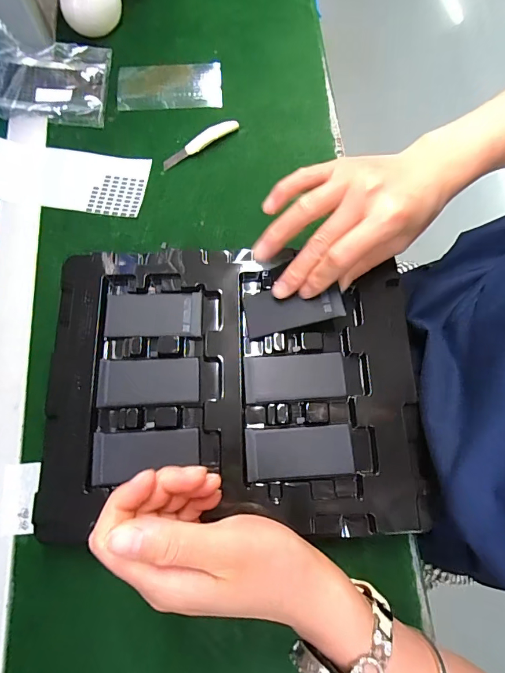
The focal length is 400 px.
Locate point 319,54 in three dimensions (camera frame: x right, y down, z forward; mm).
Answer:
(73, -309, 437)

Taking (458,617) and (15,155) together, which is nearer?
(15,155)

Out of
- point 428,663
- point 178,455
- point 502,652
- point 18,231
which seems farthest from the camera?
point 502,652

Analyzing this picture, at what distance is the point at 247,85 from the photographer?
17.16 inches

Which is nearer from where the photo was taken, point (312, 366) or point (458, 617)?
point (312, 366)

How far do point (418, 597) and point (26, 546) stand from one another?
0.288 m

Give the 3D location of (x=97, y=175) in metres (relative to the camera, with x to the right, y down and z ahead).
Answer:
(-0.152, -0.158, 0.390)

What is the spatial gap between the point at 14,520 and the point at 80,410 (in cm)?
9.8

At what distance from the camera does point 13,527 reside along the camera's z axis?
0.992 feet

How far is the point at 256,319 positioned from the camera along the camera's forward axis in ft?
1.044

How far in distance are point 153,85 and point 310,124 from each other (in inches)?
6.84

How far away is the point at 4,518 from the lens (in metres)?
0.305

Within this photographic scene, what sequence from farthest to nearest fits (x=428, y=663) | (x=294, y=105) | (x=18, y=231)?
(x=294, y=105)
(x=18, y=231)
(x=428, y=663)

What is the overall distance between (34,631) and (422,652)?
10.13 inches

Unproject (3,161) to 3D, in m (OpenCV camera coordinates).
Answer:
(-0.244, -0.171, 0.390)

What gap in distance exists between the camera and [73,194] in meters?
0.385

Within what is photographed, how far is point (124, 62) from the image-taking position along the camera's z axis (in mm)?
430

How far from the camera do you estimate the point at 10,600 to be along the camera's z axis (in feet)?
0.939

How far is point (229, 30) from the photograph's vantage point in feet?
1.522

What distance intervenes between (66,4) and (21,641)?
566mm

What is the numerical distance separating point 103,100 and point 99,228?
0.146 meters

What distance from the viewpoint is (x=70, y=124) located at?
1.328ft

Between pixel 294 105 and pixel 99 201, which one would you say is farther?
pixel 294 105
